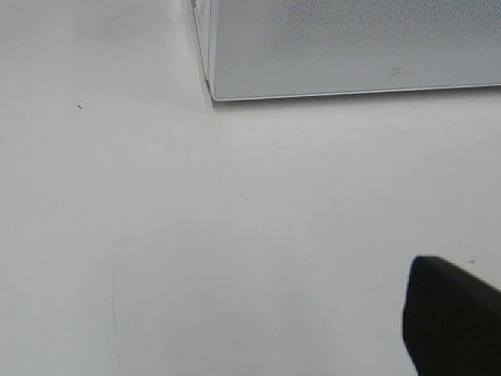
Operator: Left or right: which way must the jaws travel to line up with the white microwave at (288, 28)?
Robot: right
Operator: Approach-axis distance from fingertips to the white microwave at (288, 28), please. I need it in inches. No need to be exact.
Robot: 15 in
